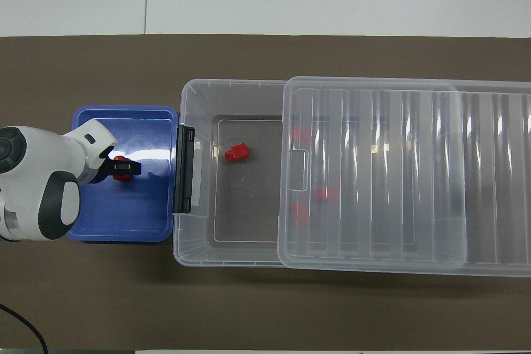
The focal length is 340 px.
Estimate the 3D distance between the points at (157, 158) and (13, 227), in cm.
37.8
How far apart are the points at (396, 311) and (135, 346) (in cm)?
62.8
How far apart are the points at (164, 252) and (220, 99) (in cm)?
40.9
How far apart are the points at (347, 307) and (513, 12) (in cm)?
89.2
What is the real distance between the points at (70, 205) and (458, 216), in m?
0.700
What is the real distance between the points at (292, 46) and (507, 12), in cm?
58.6
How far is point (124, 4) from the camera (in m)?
0.914
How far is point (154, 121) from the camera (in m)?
0.871
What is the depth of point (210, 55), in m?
0.892
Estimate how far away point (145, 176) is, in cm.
85.1
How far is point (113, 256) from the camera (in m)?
0.832
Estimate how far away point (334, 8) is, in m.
0.914
